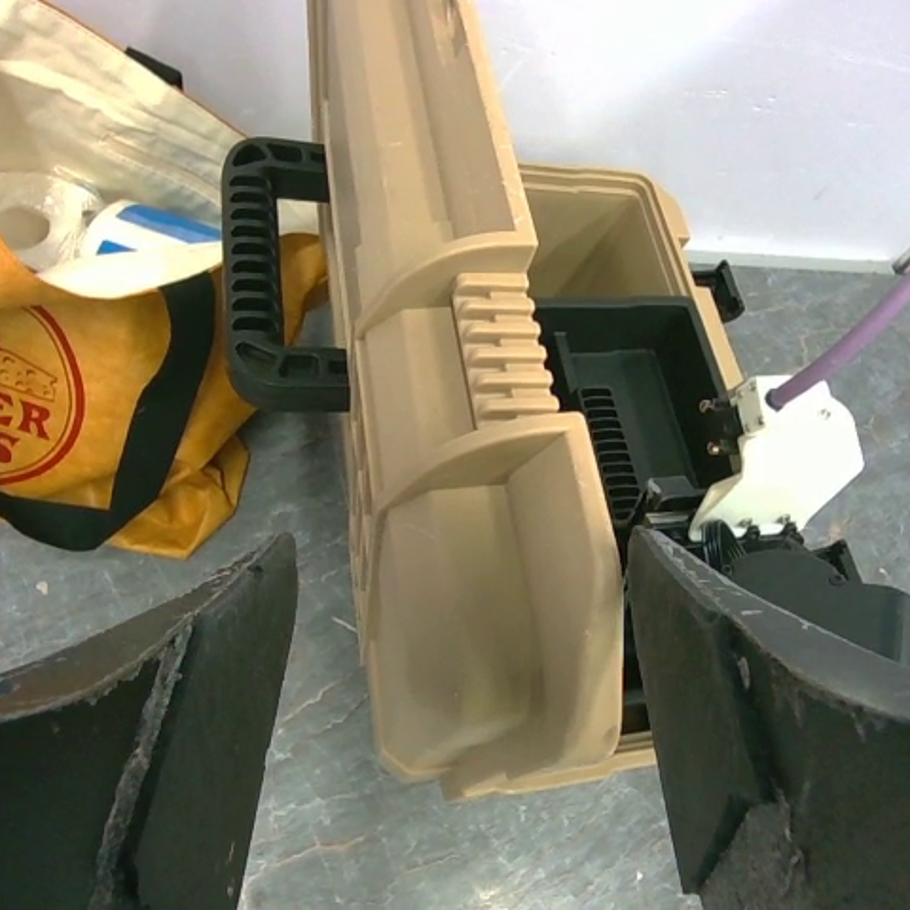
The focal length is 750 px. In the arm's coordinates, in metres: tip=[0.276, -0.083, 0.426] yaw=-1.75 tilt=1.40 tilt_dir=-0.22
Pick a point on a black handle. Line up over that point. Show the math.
Black handle: at (277, 378)
Spot straight below the gripper: (436, 595)
Error right in the image ≈ -0.047 m
Error up in the image ≈ 0.114 m
Image right, in the arm's axes = (cos(yaw), sin(yaw)) = (cos(-1.75), sin(-1.75)) = (-0.178, -0.984)
Image up, in the arm's axes = (-sin(yaw), cos(yaw)) = (0.984, -0.178)
Move = error right · image right + error up · image up = -0.047 · (-0.178, -0.984) + 0.114 · (0.984, -0.178) = (0.121, 0.026) m
New position = tip + move = (0.276, -0.083) + (0.121, 0.026) = (0.397, -0.057) m
Length of the move = √(0.121² + 0.026²) = 0.124 m
Already lined up (within 0.02 m)? 0.124 ≥ 0.02, so no
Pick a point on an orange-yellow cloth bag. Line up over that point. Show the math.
Orange-yellow cloth bag: at (84, 416)
Spot straight below the gripper: (436, 595)
Error right in the image ≈ -0.167 m
Error up in the image ≈ 0.195 m
Image right, in the arm's axes = (cos(yaw), sin(yaw)) = (cos(-1.75), sin(-1.75)) = (-0.178, -0.984)
Image up, in the arm's axes = (-sin(yaw), cos(yaw)) = (0.984, -0.178)
Move = error right · image right + error up · image up = -0.167 · (-0.178, -0.984) + 0.195 · (0.984, -0.178) = (0.222, 0.130) m
New position = tip + move = (0.276, -0.083) + (0.222, 0.130) = (0.498, 0.047) m
Length of the move = √(0.222² + 0.130²) = 0.257 m
Already lined up (within 0.02 m)? 0.257 ≥ 0.02, so no
